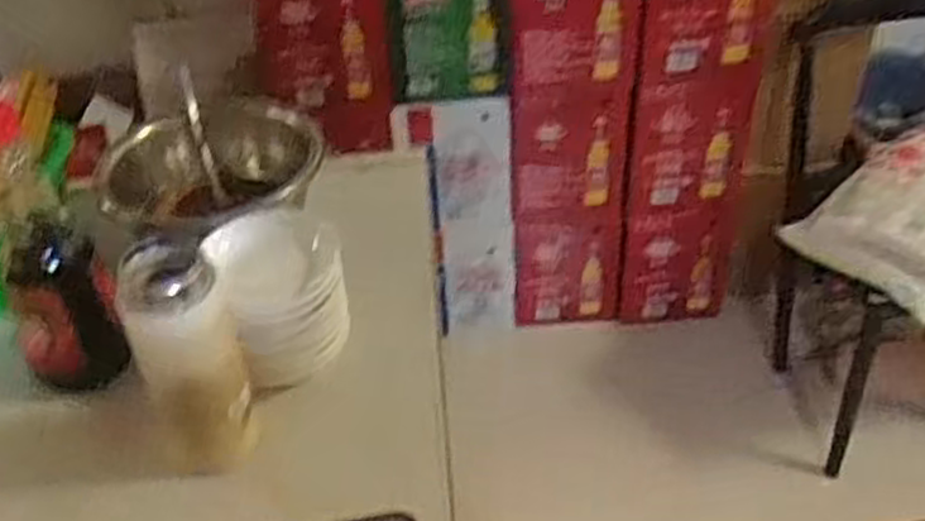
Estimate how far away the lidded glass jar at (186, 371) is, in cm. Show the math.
Opposite edges: (152, 240), (226, 470)
Actual size ≈ 14.5 cm
Size in the image = √((226 - 152)² + (470 - 240)²) = 242 px
Focal length ≈ 960 px
Depth = focal length × actual size / size in the image = 960 × 14.5 / 242 = 57.5 cm
